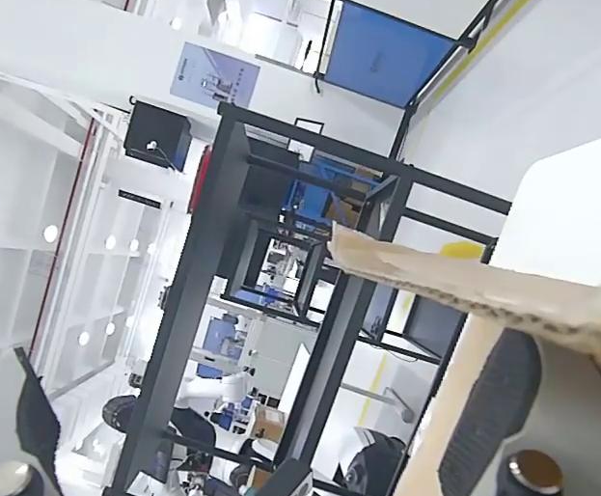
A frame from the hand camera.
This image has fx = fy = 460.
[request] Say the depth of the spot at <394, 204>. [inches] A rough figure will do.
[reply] The camera is 34in from the spot at <394, 204>.
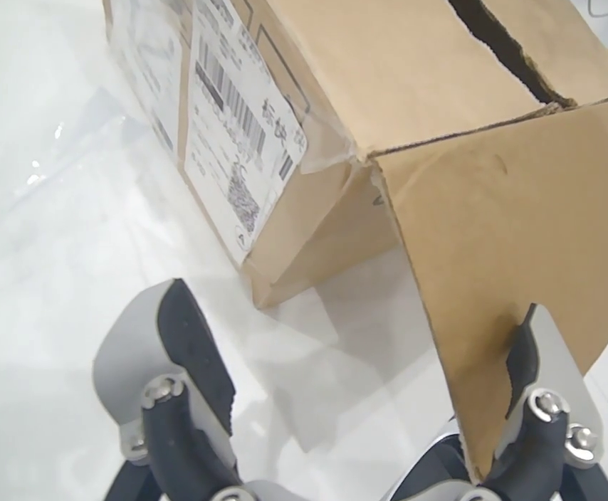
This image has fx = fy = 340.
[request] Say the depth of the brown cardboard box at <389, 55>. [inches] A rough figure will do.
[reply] The camera is 5in from the brown cardboard box at <389, 55>.
